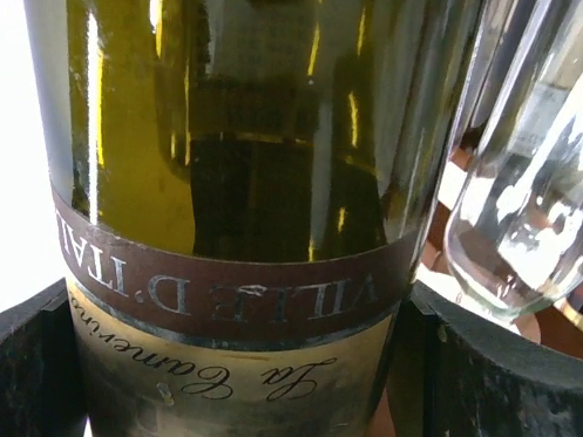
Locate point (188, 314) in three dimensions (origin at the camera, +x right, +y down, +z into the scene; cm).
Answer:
(-1.6, 1.5, 8.0)

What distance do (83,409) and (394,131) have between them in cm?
9.5

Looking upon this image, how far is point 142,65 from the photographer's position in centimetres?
6.5

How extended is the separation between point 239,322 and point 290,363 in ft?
0.042

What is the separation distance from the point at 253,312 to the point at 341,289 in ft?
0.048

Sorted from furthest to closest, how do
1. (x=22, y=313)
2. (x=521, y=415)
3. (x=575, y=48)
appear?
(x=575, y=48), (x=22, y=313), (x=521, y=415)

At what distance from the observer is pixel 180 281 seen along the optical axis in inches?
3.04

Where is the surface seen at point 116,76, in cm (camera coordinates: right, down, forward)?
(-2.3, -1.9, 6.6)

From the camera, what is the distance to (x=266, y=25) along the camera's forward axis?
0.062 metres

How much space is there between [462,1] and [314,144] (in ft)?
0.098

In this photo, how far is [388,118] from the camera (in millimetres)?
74

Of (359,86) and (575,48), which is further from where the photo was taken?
(575,48)

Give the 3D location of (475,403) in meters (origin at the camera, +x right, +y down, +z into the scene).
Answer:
(0.027, 0.028, 0.078)

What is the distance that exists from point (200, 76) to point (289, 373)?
0.169 feet

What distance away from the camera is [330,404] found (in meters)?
0.096

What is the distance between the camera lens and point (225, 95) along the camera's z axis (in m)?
0.066

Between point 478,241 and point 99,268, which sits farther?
point 478,241

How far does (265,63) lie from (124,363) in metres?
0.057

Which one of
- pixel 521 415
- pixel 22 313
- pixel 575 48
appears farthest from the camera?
pixel 575 48

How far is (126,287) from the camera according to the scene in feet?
0.264

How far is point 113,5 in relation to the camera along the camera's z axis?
2.45 inches

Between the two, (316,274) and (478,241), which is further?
(478,241)

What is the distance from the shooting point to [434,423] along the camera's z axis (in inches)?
3.79
